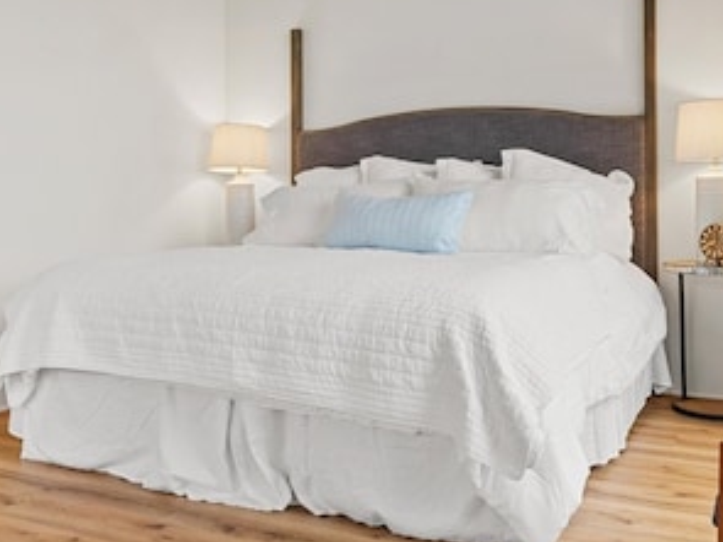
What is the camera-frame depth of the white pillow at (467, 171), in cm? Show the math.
Opposite edges: (435, 169), (500, 169)
Real size across the line of sight: about 31.9 cm
Size in pixels = 500 - 435 = 65 px
Focal length: about 900 px
Depth = focal length * real size / size in pixels = 900 * 31.9 / 65 = 441.7 cm
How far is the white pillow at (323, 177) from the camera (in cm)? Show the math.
Opposite edges: (294, 178), (359, 175)
Real size across the line of sight: about 35.0 cm
Size in pixels = sqrt((359 - 294)^2 + (178 - 175)^2) = 65 px
Depth = focal length * real size / size in pixels = 900 * 35.0 / 65 = 484.6 cm
